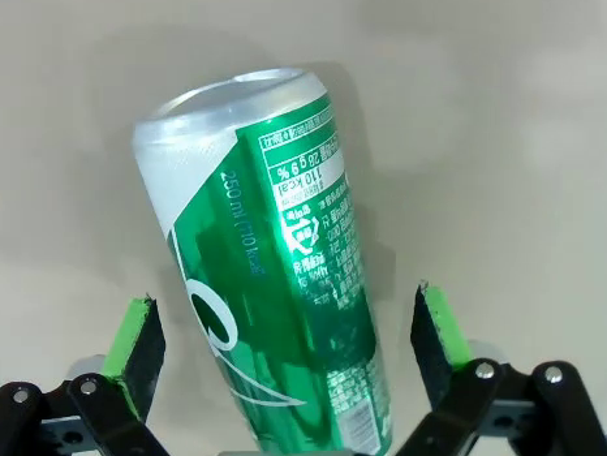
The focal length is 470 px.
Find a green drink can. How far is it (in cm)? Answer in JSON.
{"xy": [240, 158], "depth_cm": 10.2}
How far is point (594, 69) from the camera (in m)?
0.124
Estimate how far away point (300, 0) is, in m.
0.132
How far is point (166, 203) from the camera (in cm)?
11.1
